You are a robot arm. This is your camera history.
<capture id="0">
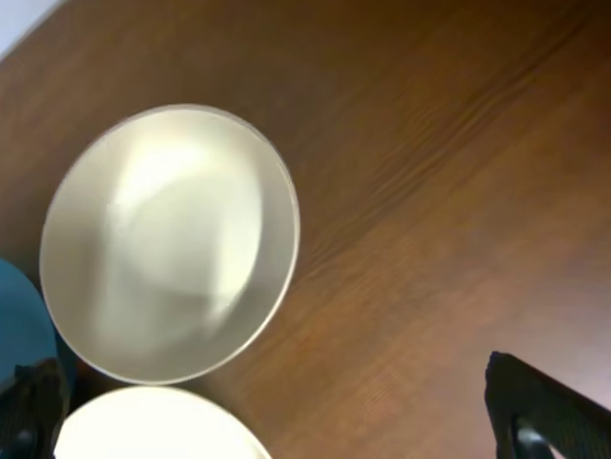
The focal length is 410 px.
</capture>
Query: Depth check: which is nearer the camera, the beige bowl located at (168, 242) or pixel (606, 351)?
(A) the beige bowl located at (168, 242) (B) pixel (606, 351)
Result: B
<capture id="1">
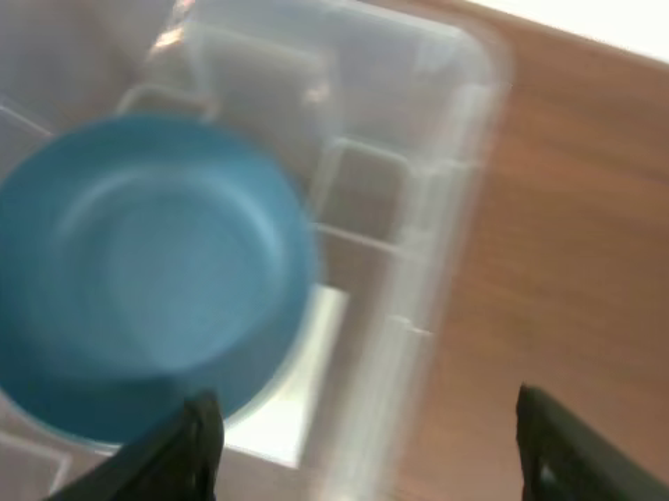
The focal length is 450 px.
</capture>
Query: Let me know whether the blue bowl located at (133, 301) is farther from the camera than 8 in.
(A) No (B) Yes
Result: B
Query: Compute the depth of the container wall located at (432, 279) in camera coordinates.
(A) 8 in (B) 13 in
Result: B
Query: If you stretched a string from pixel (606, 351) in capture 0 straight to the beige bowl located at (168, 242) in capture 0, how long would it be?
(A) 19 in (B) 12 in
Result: B
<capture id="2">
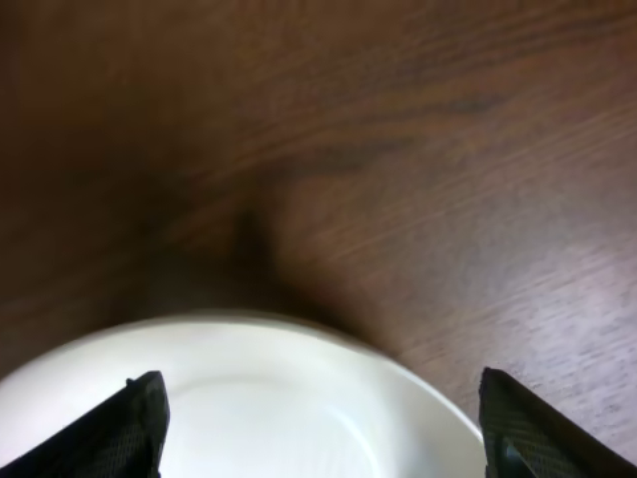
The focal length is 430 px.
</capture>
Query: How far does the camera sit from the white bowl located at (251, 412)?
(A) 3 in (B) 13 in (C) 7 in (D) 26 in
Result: C
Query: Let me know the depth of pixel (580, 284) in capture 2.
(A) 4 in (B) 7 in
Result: B
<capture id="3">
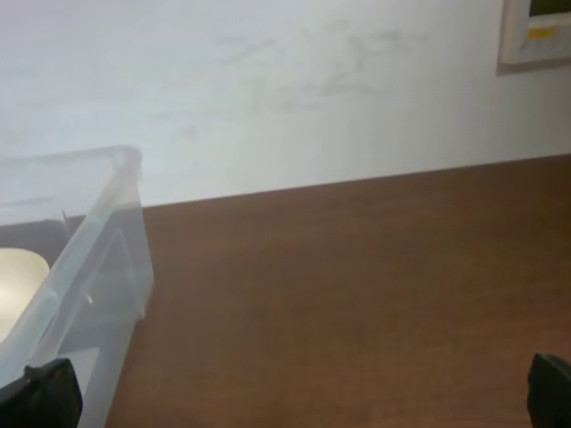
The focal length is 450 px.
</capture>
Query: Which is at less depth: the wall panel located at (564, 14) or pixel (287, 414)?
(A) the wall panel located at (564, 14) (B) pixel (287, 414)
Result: B
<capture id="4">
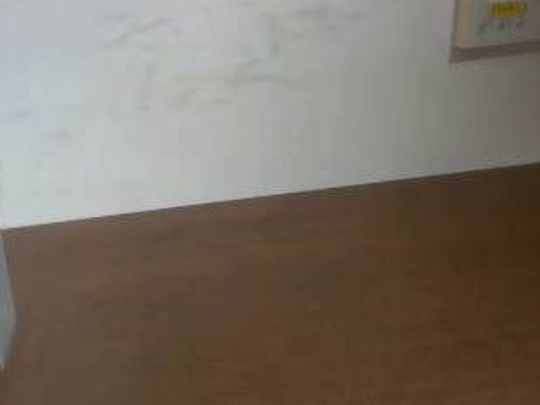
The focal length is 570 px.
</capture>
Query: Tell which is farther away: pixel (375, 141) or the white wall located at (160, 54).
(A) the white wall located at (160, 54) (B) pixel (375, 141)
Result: B
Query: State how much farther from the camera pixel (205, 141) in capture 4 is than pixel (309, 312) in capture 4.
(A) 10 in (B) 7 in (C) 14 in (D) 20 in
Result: B
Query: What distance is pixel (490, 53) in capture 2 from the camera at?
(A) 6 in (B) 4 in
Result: A
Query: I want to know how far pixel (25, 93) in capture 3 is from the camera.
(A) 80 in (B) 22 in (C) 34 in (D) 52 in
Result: B
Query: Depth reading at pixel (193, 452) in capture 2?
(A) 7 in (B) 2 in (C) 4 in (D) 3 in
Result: A
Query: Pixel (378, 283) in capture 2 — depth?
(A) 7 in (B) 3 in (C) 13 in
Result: A
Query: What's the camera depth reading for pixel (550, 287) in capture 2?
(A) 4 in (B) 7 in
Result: B
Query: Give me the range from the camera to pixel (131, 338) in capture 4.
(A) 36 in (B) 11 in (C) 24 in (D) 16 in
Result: D
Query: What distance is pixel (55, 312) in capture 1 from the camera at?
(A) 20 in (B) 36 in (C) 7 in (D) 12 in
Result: D
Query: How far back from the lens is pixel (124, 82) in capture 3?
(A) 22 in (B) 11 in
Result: A
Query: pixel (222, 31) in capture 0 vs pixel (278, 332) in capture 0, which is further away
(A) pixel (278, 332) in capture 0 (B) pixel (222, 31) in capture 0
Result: B
